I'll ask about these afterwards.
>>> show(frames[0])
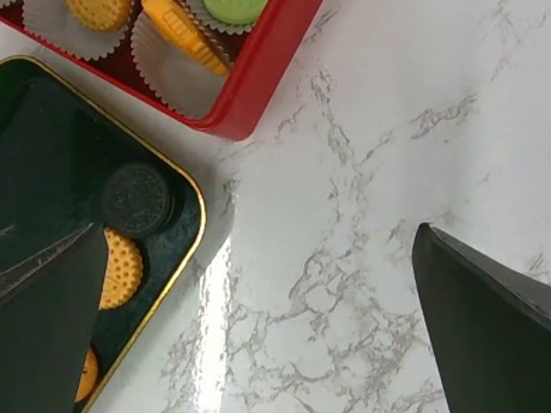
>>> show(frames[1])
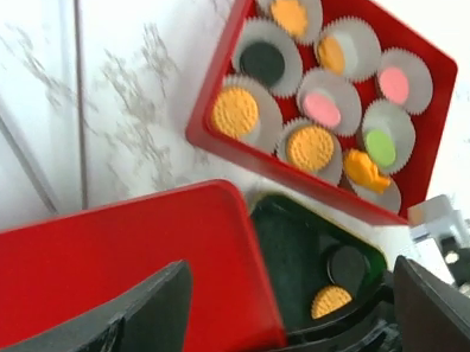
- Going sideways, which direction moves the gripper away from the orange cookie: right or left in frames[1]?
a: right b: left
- b: left
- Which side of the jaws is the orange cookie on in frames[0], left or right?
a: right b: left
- b: left
